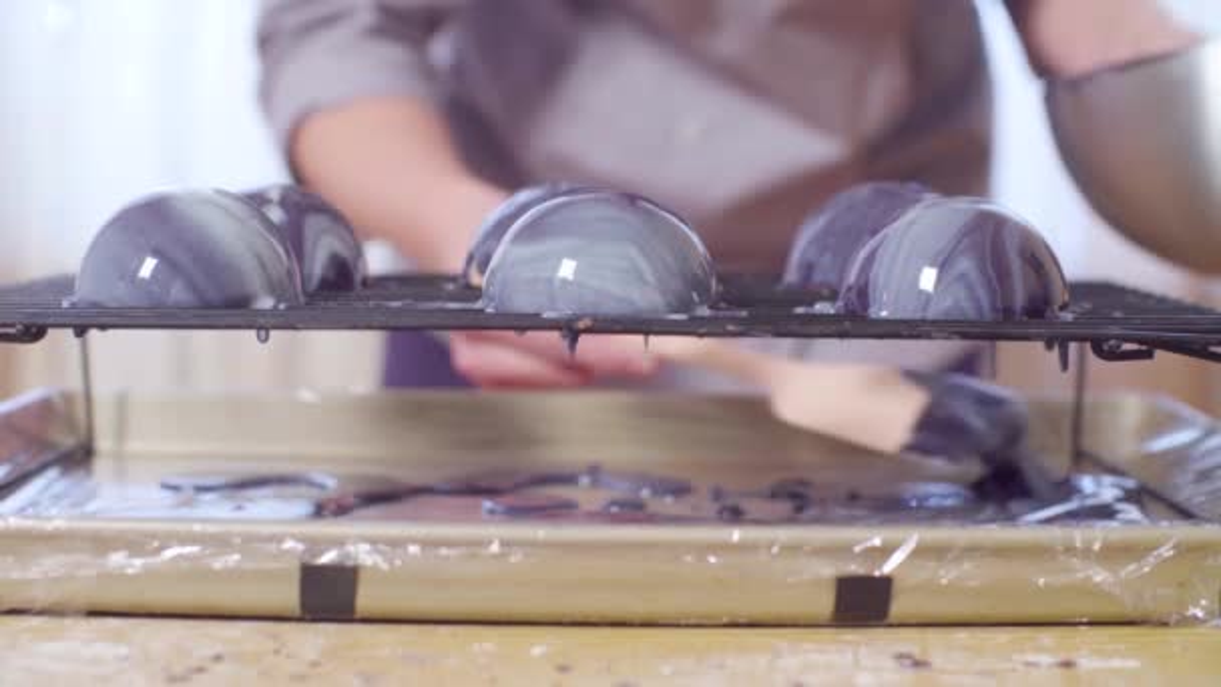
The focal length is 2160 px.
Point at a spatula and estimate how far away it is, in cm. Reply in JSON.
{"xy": [886, 406], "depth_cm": 78.7}
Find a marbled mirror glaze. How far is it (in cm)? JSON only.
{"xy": [601, 260], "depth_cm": 65.8}
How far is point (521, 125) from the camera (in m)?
1.05
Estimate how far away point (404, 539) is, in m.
0.64
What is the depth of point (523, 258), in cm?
66.4
